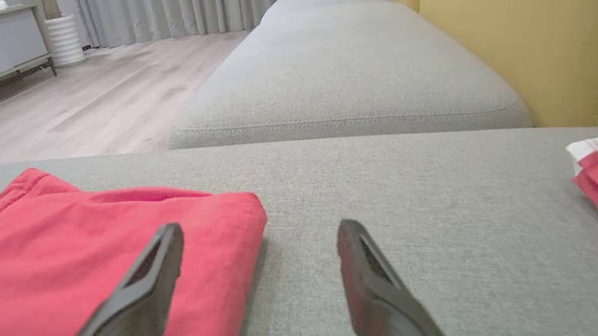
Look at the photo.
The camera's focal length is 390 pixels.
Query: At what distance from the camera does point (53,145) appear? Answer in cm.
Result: 152.0
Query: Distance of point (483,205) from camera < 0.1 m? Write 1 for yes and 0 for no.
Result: 0
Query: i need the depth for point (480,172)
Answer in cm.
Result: 31.6
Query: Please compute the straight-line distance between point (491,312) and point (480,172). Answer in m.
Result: 0.147
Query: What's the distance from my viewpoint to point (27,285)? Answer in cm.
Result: 16.9
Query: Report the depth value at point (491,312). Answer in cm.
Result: 19.3
